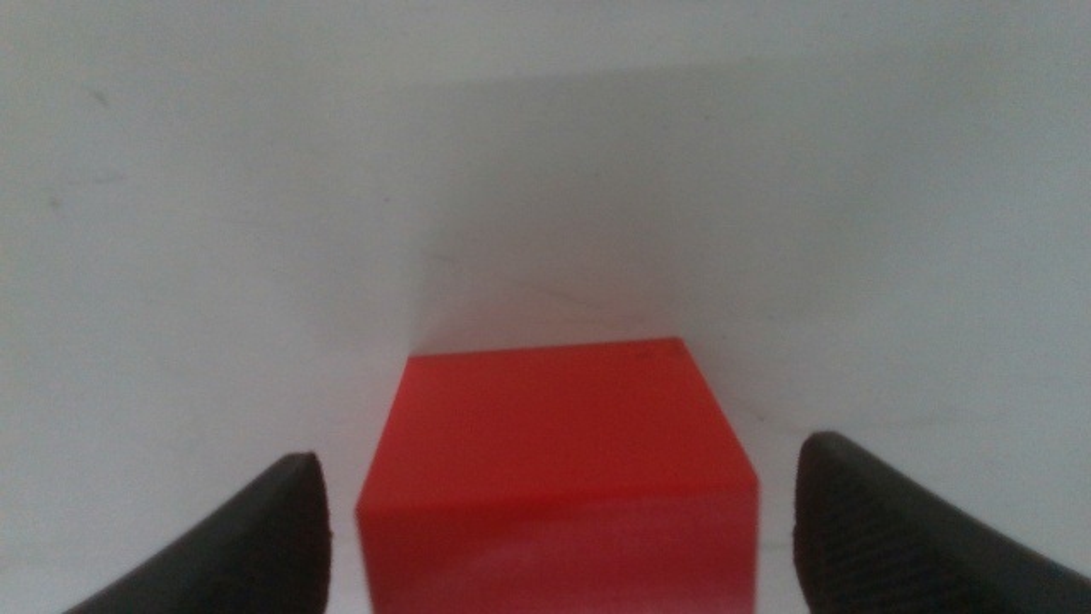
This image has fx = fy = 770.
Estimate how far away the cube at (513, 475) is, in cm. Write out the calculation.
Real span: about 5.3 cm
Edge pixels: (367, 475), (756, 475)
Apparent span = 756 - 367 = 389 px
Distance from the camera = focal length * real span / apparent span = 770 * 5.3 / 389 = 10.5 cm
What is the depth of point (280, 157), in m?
0.131
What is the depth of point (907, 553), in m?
0.087
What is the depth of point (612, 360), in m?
0.139
